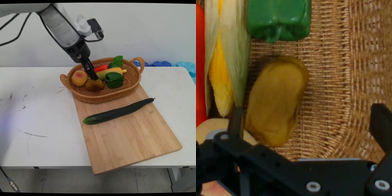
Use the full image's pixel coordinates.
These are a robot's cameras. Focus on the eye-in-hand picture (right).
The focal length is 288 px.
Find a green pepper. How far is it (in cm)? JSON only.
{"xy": [279, 3], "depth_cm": 27.8}
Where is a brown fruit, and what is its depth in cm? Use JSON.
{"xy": [275, 100], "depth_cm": 28.2}
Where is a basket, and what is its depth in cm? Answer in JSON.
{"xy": [345, 62], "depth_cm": 31.9}
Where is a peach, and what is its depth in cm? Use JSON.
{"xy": [209, 127], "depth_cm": 29.3}
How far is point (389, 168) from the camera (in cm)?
10.3
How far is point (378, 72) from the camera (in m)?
0.299
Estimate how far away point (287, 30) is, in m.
0.288
